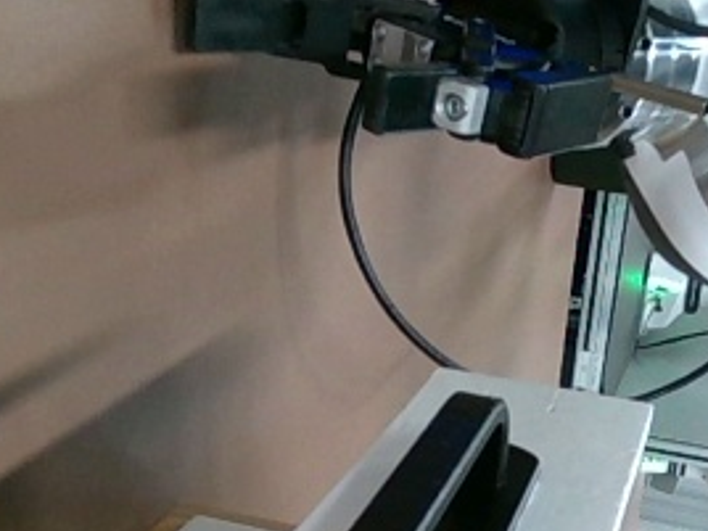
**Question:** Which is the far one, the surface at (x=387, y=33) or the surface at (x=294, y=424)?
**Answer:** surface at (x=294, y=424)

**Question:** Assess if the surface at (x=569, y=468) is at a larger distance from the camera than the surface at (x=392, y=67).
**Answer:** no

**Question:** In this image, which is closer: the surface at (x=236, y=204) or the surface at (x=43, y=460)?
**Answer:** surface at (x=43, y=460)

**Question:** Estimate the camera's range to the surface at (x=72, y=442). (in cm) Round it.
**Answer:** 37

